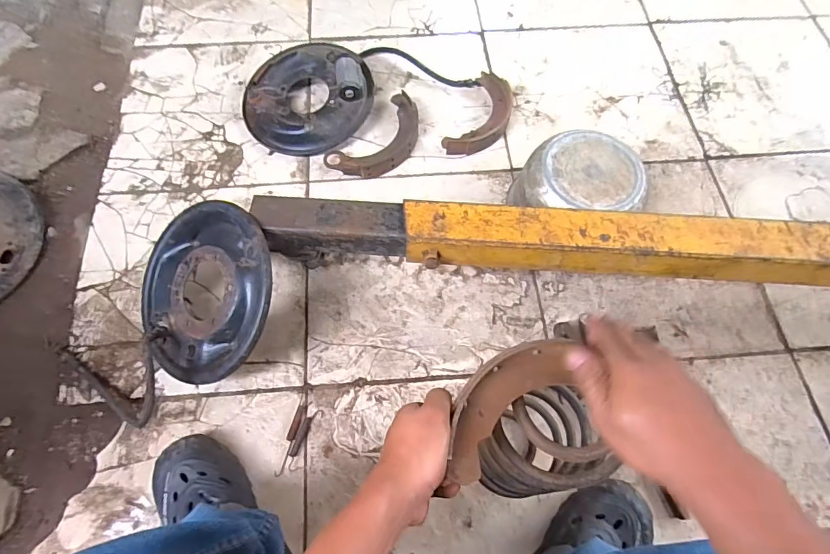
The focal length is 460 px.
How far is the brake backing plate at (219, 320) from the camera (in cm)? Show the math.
Edge pixels: (209, 200), (209, 384)
Real size parallel to the image plane ≈ 28.3 cm
Size in pixels = 384 − 200 = 184 px
Depth = focal length × real size ÷ size in pixels = 460 × 28.3 ÷ 184 = 70.8 cm
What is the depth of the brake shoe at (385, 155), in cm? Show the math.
Edge pixels: (330, 168), (410, 98)
Real size parallel to the image plane ≈ 21.5 cm
Size in pixels = √((410 − 330)² + (168 − 98)²) = 106 px
Depth = focal length × real size ÷ size in pixels = 460 × 21.5 ÷ 106 = 93.3 cm
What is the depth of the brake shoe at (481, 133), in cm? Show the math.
Edge pixels: (498, 76), (452, 155)
Real size parallel to the image plane ≈ 18.9 cm
Size in pixels = √((498 − 452)² + (155 − 76)²) = 91 px
Depth = focal length × real size ÷ size in pixels = 460 × 18.9 ÷ 91 = 95.5 cm
